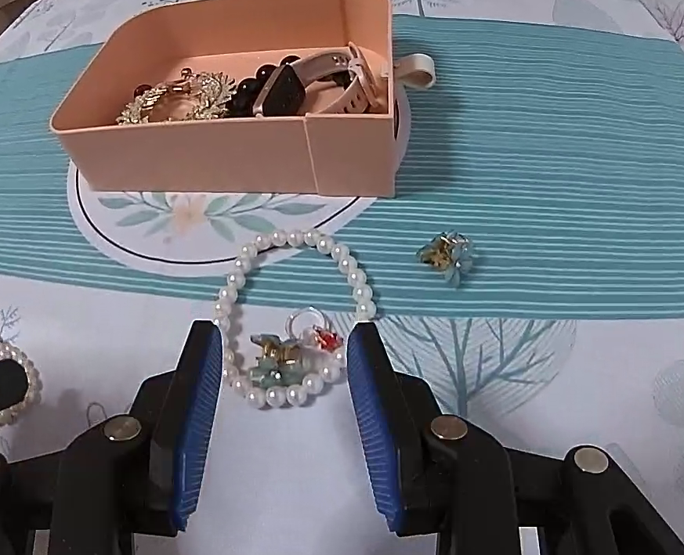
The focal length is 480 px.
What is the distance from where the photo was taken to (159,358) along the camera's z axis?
0.616 feet

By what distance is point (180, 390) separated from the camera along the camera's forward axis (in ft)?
0.288

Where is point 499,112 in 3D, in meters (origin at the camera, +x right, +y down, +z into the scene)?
(0.091, -0.090, 0.249)

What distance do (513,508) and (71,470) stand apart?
6.6cm

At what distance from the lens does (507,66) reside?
0.271m

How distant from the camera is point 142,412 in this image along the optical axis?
0.083m

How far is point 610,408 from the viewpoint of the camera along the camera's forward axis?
16.2 cm

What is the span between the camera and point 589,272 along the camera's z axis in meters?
0.193

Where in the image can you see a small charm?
[290, 353]

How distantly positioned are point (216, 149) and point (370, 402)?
0.511ft

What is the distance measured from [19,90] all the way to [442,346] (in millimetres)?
381

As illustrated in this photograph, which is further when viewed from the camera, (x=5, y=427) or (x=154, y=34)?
(x=154, y=34)

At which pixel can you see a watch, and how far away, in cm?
(305,78), 25.3 cm

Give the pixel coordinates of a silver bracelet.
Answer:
(176,96)

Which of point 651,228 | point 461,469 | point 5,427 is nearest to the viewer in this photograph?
point 461,469

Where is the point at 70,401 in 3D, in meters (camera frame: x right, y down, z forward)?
(-0.114, 0.056, 0.178)

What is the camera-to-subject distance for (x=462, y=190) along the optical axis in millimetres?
222

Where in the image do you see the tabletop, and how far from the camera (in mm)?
[615, 388], 166 mm

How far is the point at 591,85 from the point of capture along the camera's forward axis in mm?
257

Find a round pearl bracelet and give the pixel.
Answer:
(298, 310)

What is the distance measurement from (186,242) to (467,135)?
154 millimetres

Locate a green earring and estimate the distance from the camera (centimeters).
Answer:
(446, 259), 19.0 centimeters

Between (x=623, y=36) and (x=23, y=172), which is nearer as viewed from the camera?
(x=23, y=172)
